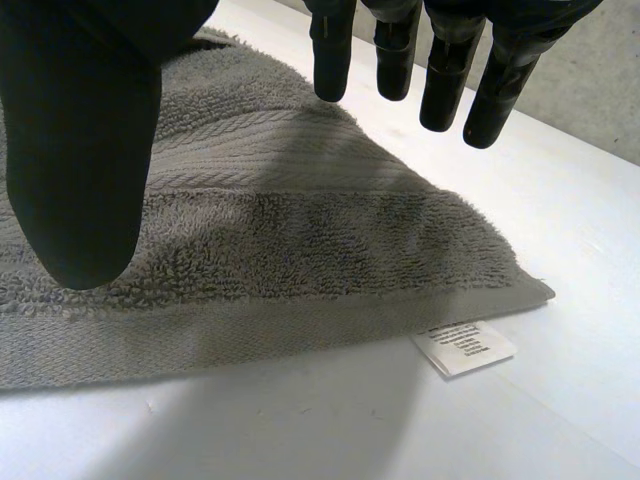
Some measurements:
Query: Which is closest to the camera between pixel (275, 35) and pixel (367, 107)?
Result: Pixel (367, 107)
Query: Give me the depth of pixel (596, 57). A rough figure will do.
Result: Approx. 0.52 m
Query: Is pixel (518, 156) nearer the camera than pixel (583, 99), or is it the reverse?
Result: Pixel (518, 156)
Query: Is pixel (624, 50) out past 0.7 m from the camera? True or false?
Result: False
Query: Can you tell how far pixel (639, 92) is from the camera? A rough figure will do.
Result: Approx. 0.51 m
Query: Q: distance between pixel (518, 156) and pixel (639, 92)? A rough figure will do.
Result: Approx. 0.25 m
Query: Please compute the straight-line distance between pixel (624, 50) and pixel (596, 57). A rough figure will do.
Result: Approx. 0.03 m
